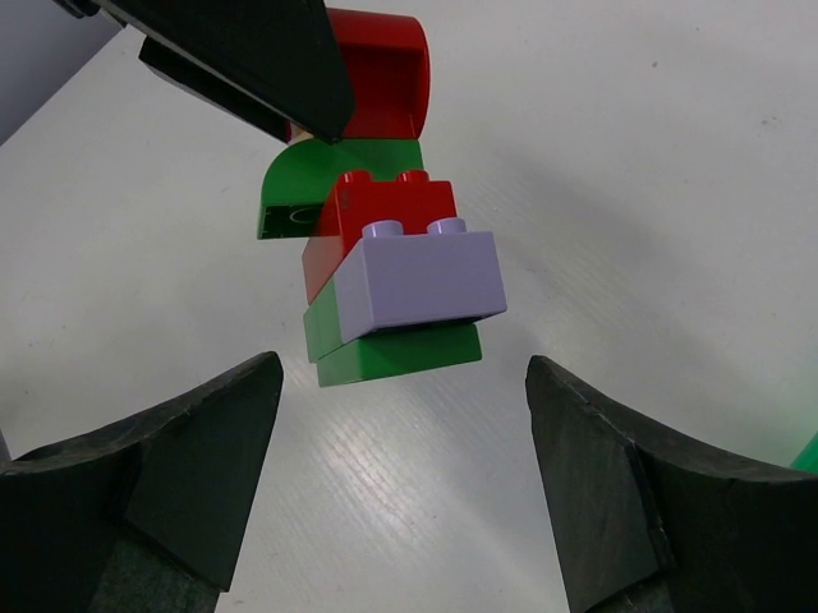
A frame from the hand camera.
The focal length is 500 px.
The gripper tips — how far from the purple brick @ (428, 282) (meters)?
Approximately 0.047 m

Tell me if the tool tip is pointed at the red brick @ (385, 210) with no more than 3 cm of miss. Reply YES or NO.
NO

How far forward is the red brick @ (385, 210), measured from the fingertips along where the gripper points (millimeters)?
Approximately 15 mm

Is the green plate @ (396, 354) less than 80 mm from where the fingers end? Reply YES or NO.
YES

